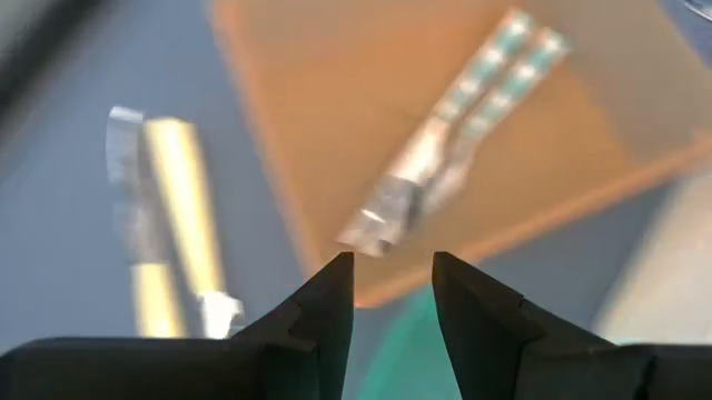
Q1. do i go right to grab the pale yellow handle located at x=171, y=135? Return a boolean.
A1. false

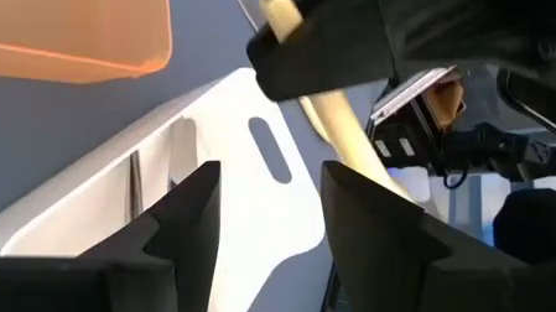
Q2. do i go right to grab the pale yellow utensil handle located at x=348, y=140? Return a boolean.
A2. true

